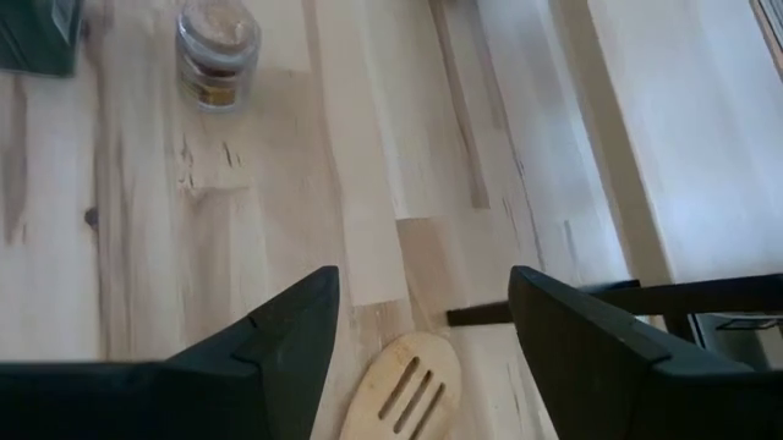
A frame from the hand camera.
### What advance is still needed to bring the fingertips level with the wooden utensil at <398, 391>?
8.7 cm

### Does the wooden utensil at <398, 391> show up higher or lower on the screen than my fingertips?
lower

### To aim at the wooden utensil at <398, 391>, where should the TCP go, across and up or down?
left 0.6 cm, then down 12.1 cm

